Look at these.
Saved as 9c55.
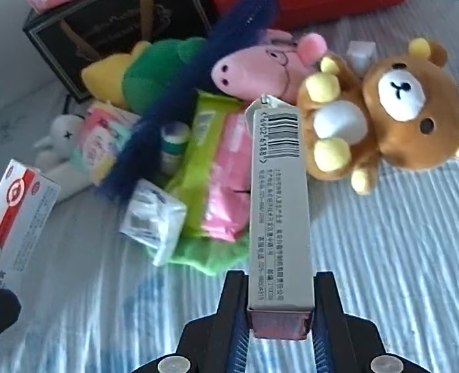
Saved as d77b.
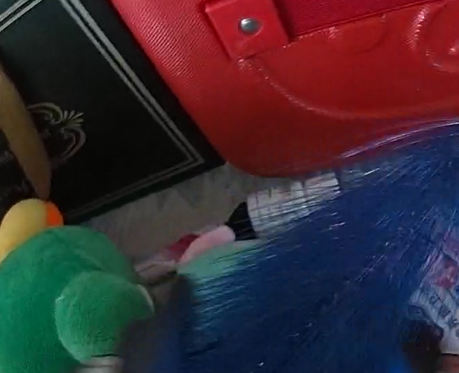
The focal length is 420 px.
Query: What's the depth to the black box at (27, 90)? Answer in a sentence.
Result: That's 213 millimetres.
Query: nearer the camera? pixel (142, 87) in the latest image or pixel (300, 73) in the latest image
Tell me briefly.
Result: Pixel (300, 73) in the latest image, I think.
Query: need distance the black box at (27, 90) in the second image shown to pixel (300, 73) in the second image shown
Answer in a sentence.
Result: I'd say 150 millimetres.
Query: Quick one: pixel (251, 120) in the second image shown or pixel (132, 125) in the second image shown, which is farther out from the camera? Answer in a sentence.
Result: Pixel (132, 125) in the second image shown is more distant.
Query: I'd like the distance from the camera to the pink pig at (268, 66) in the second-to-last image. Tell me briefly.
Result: Roughly 412 millimetres.
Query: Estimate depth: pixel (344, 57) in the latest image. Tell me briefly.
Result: Roughly 159 millimetres from the viewpoint.
